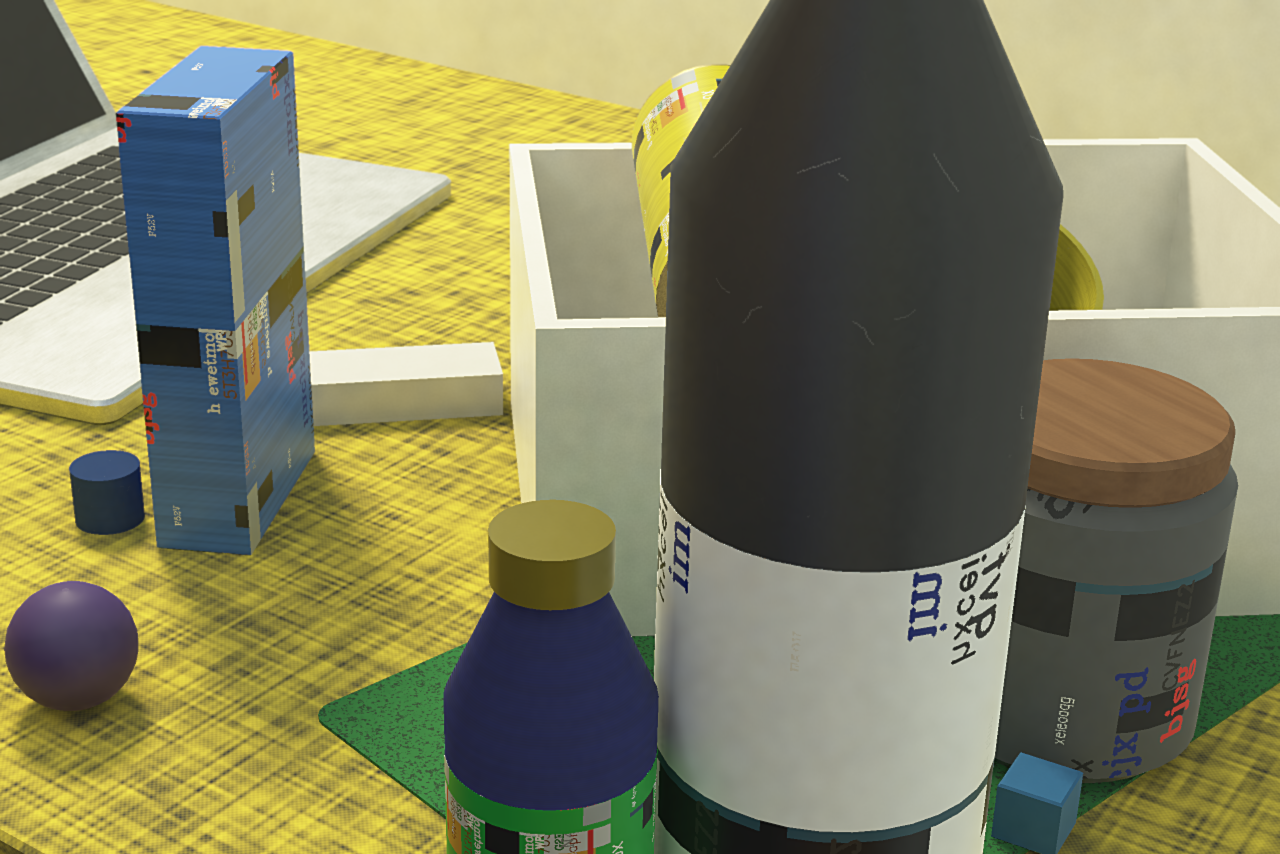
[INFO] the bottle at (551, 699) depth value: 45.5 centimeters.
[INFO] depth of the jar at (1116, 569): 58.6 centimeters.
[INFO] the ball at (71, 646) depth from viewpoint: 62.8 centimeters.
